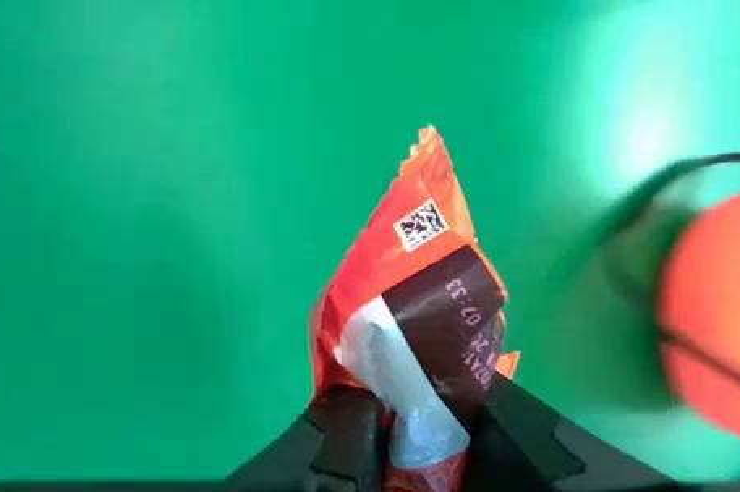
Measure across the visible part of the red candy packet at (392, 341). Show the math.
True size ~ 3.3 cm
Edges: (314, 374), (505, 294)
Apparent size = sqrt((505 - 314)**2 + (374 - 294)**2) = 207 px
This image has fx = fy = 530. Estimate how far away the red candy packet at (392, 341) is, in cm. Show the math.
Distance from the camera = focal length * true size / apparent size = 530 * 3.3 / 207 = 8.4 cm
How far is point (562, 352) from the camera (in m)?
0.270
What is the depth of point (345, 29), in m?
0.193
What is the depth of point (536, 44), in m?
0.246
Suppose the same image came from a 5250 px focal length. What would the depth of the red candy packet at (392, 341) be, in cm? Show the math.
Distance from the camera = focal length * true size / apparent size = 5250 * 3.3 / 207 = 83.7 cm
